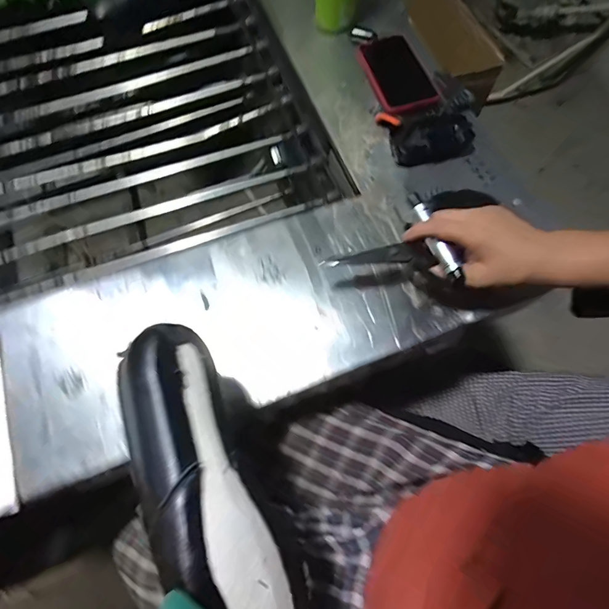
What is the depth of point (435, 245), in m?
0.408
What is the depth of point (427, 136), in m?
0.513
